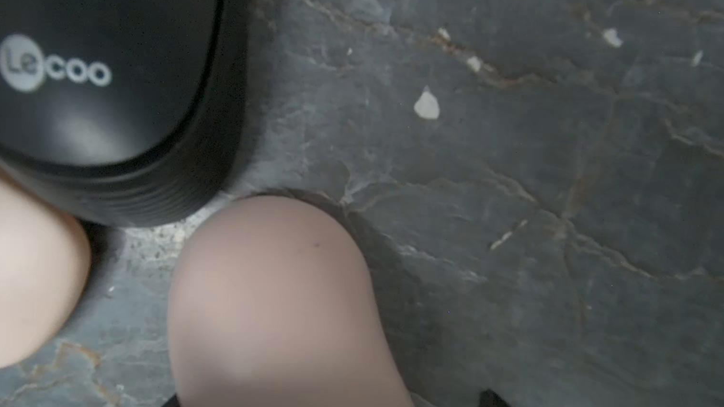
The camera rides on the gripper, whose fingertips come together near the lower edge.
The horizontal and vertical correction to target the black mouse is 0.05 metres left and 0.09 metres up.
